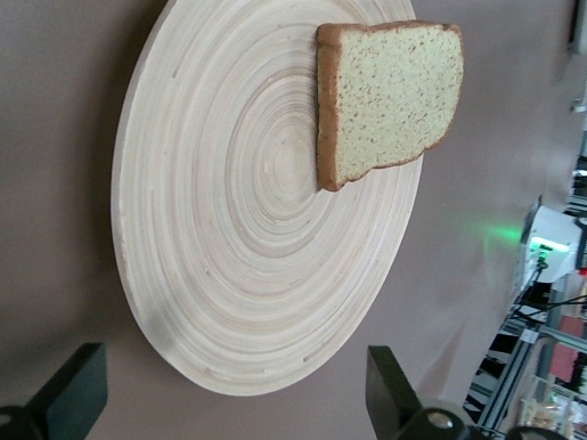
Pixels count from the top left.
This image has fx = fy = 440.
How far above or below the gripper's pointing line does the plate at (241, 195) sit in the in-hand camera? (in m)

up 0.048

Given the gripper's current pointing direction, how far ahead of the fingertips is the plate at (241, 195)? (in m) Just the number.

0.110

